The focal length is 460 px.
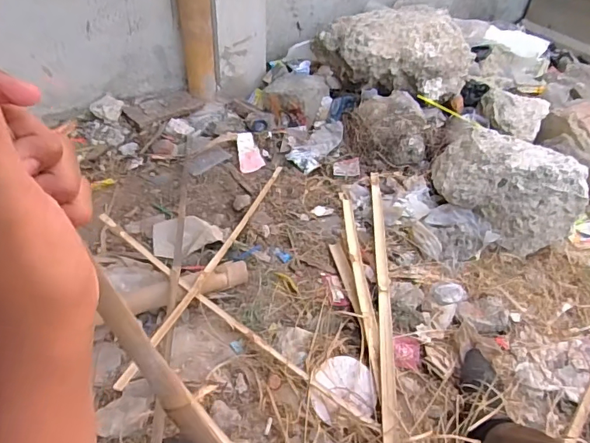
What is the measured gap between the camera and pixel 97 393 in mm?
822

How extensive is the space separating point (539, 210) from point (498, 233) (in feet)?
0.351

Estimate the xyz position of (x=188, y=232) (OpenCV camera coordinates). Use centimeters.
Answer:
(-24.4, 2.4, 107.3)

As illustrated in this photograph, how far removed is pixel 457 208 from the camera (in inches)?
44.87

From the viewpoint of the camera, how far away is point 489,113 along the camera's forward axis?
1.331 metres

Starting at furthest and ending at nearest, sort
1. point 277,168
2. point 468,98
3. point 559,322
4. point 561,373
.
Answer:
point 468,98, point 277,168, point 559,322, point 561,373

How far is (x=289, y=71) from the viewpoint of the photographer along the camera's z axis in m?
1.487

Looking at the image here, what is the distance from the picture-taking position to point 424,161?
50.55 inches

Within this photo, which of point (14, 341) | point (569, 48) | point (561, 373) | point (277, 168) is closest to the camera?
point (14, 341)

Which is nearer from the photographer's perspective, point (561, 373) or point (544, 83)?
point (561, 373)

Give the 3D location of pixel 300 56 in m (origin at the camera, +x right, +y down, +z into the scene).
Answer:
(0.019, -0.533, 1.490)

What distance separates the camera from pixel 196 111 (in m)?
1.409

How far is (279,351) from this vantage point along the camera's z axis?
880 mm

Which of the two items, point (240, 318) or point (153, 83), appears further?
point (153, 83)

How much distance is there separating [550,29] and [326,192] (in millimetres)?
1337

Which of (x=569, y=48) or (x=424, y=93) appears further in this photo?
(x=569, y=48)

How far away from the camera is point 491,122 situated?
1.324 metres

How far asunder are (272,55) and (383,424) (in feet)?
3.936

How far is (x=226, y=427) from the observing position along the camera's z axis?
78.8 centimetres

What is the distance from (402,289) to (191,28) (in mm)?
933

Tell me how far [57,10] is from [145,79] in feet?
0.949

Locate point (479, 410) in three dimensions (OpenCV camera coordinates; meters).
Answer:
(0.303, 0.309, 0.750)

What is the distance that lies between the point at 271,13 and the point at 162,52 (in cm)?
35.7
